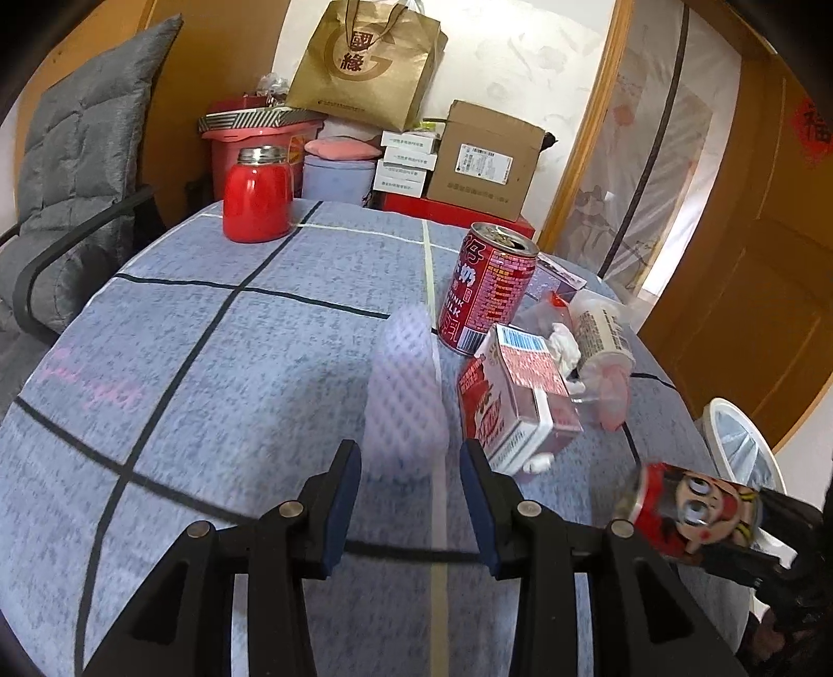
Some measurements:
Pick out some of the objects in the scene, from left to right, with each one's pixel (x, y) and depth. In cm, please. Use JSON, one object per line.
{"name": "red jar", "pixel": [258, 198], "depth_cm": 26.5}
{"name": "white small box", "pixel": [381, 183], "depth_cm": 67.7}
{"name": "white small box", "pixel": [389, 170], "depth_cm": 65.3}
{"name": "white small box", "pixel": [393, 154], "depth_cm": 62.1}
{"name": "crumpled white tissue", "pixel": [406, 428], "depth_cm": 13.3}
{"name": "white small box", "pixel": [424, 142], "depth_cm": 59.7}
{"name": "brown cardboard box", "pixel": [487, 162], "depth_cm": 63.2}
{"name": "crumpled white tissue", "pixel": [539, 463], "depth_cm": 13.7}
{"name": "white small box", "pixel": [548, 274], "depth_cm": 30.2}
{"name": "crumpled white tissue", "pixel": [562, 344], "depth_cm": 19.8}
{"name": "white plastic bottle", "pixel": [606, 364], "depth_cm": 20.4}

